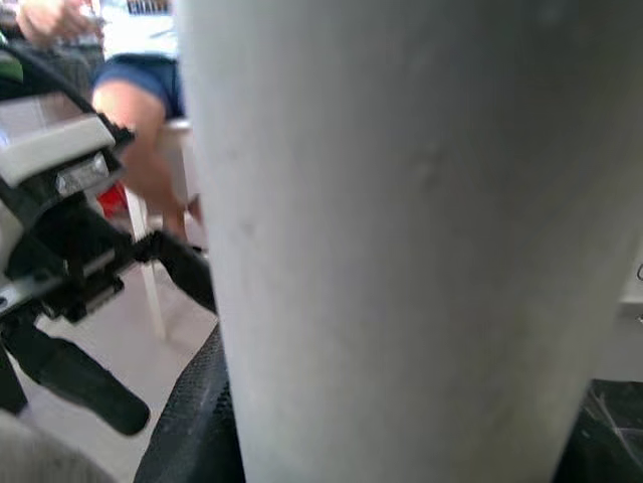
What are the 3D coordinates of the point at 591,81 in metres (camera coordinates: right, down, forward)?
(0.026, -0.015, 0.040)

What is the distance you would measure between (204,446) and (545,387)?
0.048 metres

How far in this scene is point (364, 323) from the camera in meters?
0.050

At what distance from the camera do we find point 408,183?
0.044m

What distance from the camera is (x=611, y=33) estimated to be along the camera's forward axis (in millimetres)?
38

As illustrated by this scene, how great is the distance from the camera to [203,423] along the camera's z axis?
2.39 inches

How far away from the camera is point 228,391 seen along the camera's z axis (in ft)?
0.209

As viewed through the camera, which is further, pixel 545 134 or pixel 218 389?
pixel 218 389

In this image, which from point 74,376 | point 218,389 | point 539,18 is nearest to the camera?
point 539,18

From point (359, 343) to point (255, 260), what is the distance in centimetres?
1.7

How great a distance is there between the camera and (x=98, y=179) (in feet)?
0.494

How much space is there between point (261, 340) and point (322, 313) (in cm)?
1.1

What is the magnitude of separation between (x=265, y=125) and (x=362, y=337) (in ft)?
0.091

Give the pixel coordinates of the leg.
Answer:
(402, 242)

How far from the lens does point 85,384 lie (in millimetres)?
165

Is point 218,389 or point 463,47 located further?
point 218,389

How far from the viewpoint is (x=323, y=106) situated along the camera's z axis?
42 mm

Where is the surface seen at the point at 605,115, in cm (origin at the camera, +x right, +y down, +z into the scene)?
(2.9, -1.2, 4.1)
